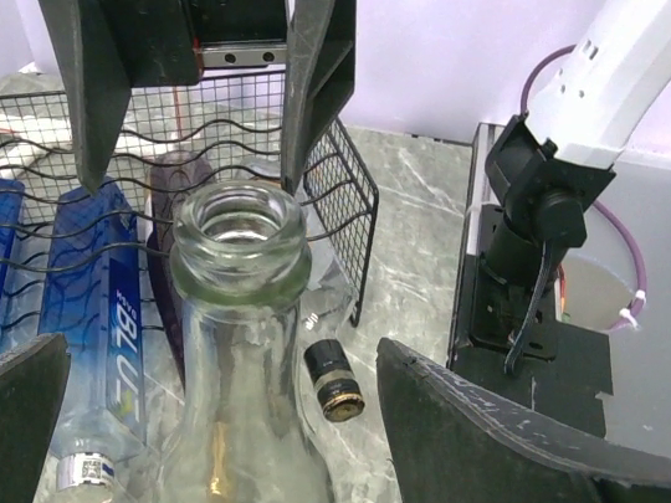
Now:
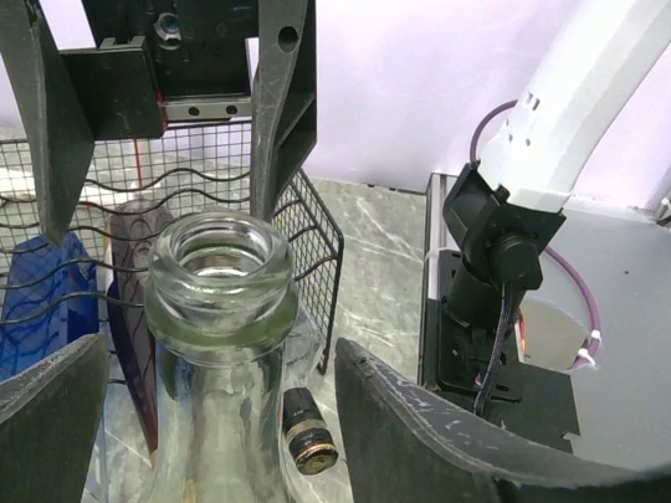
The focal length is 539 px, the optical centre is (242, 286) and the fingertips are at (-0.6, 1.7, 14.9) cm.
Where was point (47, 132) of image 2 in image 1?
[84, 80]
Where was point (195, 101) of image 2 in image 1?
[232, 47]
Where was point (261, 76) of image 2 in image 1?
[296, 24]
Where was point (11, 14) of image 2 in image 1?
out of view
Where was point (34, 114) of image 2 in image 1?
[70, 62]
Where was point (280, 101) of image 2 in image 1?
[315, 50]
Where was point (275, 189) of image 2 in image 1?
[307, 143]
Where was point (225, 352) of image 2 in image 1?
[247, 310]
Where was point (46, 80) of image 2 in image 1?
[82, 26]
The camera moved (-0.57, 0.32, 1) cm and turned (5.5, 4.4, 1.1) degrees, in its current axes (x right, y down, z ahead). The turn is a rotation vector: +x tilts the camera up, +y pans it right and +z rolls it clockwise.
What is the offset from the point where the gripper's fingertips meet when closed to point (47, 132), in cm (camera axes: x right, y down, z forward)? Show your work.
Match in image 1: (84, 80)
Lens distortion: small
Without the rotation = (84, 80) rotated by (-5.5, -4.4, -1.1) degrees = (40, 136)
Parallax in x = 40 - 47 = -7 px, too small to triangulate
Estimated depth: about 22.8 cm
Right of the camera = (x - centre x) * depth / focal length = (47 - 242) * 22.8 / 539 = -8.2 cm
Down from the camera = (y - centre y) * depth / focal length = (132 - 286) * 22.8 / 539 = -6.5 cm
From the fingertips = (right, down, depth) - fingertips = (-8.2, -6.5, 22.8) - (-0.6, 1.7, 14.9) = (-7.6, -8.2, 7.9) cm
Between the fingers? no
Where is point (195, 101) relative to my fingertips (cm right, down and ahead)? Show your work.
Match in image 1: (232, 47)
Lens distortion: too large to triangulate
Estimated depth: about 26.8 cm
Right of the camera = (x - centre x) * depth / focal length = (195 - 242) * 26.8 / 539 = -2.3 cm
Down from the camera = (y - centre y) * depth / focal length = (101 - 286) * 26.8 / 539 = -9.2 cm
From the fingertips = (right, down, depth) - fingertips = (-2.3, -9.2, 26.8) - (-0.6, 1.7, 14.9) = (-1.7, -10.9, 11.9) cm
Between the fingers? no
